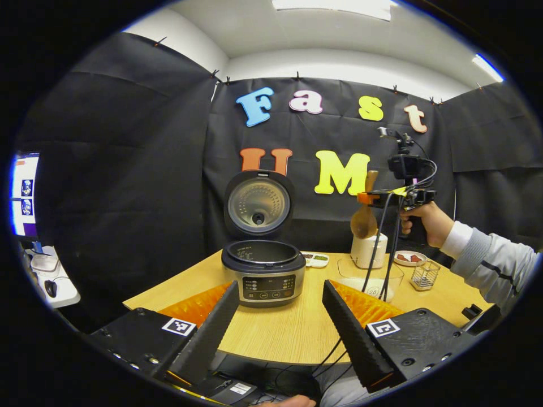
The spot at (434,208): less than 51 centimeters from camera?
Yes

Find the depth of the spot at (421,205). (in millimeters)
Its depth is about 249 millimeters.

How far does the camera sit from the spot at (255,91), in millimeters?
Somewhere near 1093 millimeters.

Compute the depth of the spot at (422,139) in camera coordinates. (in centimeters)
I'd say 89.3 centimeters.

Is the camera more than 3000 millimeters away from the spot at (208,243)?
No

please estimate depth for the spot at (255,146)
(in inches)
Around 42.7 inches.

